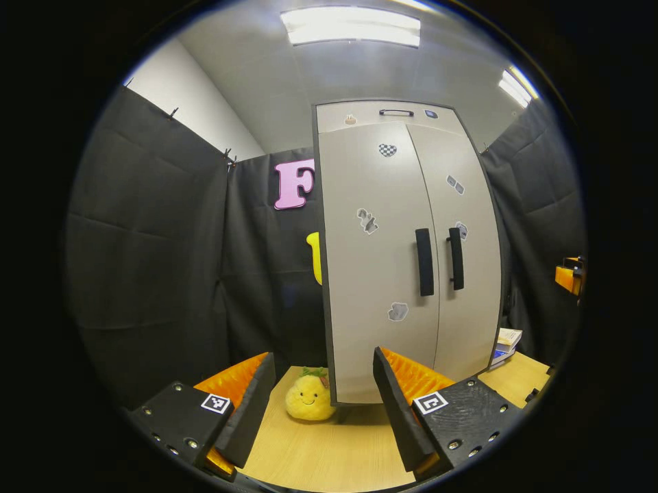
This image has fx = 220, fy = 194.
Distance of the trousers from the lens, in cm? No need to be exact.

no trousers in view

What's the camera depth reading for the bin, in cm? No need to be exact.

not in this picture

If I'm looking through this camera, how far away is the closed shoe cabinet, in cm? No need to be exact.

46 centimetres

